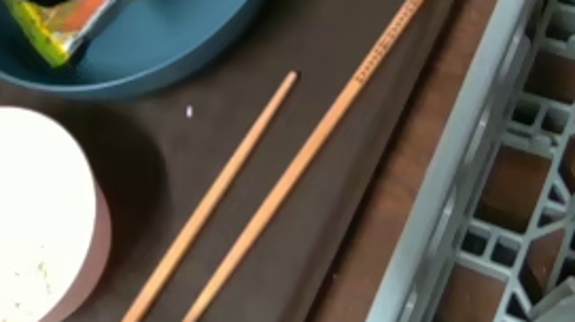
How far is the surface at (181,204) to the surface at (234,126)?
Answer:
5.0 cm
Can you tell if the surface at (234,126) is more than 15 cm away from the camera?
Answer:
Yes
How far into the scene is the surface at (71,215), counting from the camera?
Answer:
Roughly 35.0 cm.
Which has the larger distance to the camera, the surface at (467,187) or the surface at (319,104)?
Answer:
the surface at (319,104)
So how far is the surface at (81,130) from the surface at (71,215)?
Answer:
approx 5.6 cm
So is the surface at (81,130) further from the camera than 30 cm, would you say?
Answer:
Yes
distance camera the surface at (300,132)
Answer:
Around 35.9 cm.
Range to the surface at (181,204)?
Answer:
Approximately 35.6 cm.
